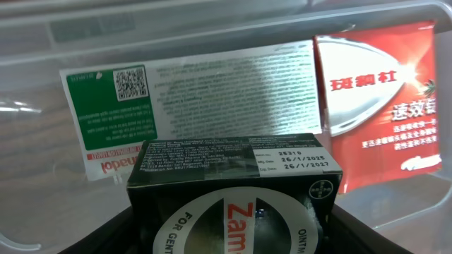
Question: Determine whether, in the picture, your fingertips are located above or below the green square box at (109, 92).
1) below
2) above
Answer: 1)

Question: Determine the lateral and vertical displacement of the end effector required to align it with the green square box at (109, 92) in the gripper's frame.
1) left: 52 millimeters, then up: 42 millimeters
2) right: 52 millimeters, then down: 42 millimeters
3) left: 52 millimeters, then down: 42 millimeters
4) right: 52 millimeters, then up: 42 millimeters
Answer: 1)

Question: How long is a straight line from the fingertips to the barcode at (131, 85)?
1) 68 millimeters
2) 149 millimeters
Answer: 1)

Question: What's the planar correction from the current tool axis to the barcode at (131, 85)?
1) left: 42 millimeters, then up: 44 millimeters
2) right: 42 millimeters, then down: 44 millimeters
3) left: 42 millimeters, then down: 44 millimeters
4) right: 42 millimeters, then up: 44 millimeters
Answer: 1)

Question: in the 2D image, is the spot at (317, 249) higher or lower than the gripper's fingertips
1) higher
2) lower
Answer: 2)

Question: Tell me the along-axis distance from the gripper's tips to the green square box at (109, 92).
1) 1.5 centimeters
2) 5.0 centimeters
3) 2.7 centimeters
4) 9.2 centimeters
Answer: 3)

